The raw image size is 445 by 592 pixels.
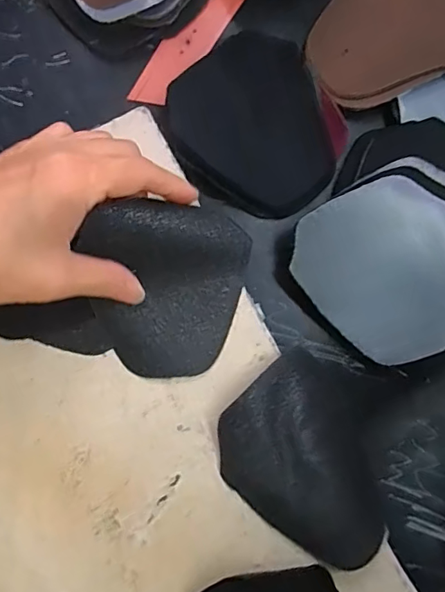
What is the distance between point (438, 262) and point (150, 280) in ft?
0.52

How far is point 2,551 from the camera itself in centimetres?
27.4

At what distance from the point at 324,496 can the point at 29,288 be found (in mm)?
183

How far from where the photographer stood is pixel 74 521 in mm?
276

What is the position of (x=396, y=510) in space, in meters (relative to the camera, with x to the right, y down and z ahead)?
(0.101, 0.123, 0.314)

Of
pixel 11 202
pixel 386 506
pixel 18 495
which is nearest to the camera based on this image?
pixel 11 202

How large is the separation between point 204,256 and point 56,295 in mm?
82

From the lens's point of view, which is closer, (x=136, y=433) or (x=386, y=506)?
(x=136, y=433)

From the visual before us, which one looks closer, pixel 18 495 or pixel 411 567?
pixel 18 495

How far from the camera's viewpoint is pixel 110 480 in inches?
10.98

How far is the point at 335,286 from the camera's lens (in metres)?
0.29

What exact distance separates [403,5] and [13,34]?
250mm

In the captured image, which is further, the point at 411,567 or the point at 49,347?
the point at 411,567

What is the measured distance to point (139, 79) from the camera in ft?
1.00

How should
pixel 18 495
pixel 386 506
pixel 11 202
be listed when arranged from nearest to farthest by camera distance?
pixel 11 202
pixel 18 495
pixel 386 506

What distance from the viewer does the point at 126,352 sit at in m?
0.28

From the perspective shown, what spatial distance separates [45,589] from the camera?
0.27 metres

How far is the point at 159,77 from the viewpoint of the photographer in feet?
1.00

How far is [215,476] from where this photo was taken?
28.2cm

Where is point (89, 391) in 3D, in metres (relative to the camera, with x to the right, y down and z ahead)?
(-0.072, 0.051, 0.278)

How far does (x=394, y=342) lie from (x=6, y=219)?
217 mm

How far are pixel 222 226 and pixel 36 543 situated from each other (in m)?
0.19

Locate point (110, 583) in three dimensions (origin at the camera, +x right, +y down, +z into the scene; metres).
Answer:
(-0.058, 0.147, 0.277)
